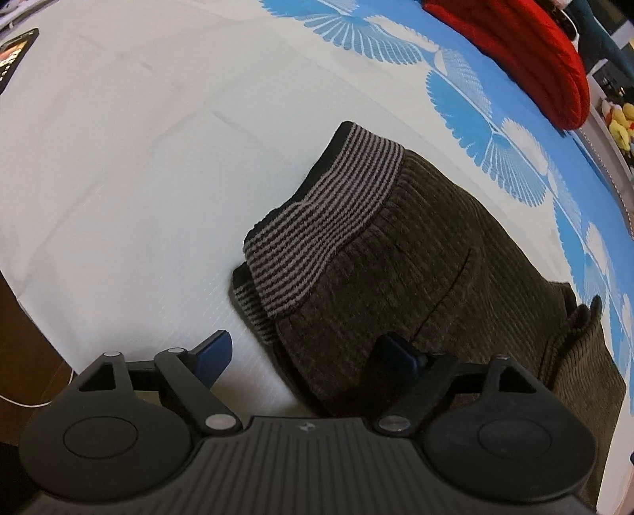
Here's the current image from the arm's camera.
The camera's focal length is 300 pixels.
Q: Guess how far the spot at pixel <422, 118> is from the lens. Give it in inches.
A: 11.4 in.
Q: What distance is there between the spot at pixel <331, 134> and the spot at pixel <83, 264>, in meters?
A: Around 0.208 m, point to point.
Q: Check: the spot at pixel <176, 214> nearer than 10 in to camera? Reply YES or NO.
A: YES
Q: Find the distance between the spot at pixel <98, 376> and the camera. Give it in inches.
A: Close to 2.9 in.
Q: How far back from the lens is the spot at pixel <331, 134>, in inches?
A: Depth: 9.0 in.
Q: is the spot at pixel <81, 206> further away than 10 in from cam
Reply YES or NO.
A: NO
